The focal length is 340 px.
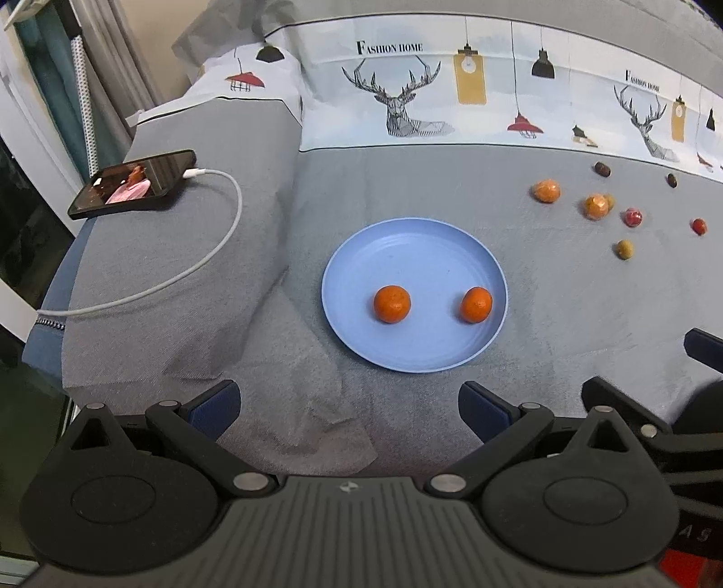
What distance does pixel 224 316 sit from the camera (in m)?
0.260

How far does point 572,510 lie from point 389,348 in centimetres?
28.8

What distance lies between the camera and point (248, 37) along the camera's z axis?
52.9 cm

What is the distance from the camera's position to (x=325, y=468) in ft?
0.839

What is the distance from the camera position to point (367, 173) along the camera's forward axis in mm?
497

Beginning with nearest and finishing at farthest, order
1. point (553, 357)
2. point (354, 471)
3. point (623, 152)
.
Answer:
point (354, 471), point (553, 357), point (623, 152)

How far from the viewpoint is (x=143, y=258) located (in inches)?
9.48

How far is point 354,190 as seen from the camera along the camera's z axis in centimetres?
47.9

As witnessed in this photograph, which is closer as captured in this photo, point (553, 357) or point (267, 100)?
point (553, 357)

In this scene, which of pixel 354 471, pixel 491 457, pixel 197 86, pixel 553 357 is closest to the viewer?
pixel 491 457

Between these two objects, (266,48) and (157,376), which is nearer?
(157,376)

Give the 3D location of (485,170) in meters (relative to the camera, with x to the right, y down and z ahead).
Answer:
(0.213, -0.211, 0.479)

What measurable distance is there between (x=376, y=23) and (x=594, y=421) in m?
0.680

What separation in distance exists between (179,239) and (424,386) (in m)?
0.261

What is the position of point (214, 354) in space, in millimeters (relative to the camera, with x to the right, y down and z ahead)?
(-108, 41, 245)

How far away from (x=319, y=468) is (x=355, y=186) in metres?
0.388

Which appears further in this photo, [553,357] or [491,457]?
[553,357]

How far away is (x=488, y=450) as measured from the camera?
0.071 m

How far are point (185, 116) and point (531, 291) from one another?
0.501m

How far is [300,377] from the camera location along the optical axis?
11.58 inches

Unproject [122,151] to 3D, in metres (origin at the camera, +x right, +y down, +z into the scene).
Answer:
(-0.578, -0.378, 0.637)

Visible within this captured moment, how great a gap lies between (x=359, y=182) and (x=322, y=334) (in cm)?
26.0

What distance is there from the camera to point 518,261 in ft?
1.242
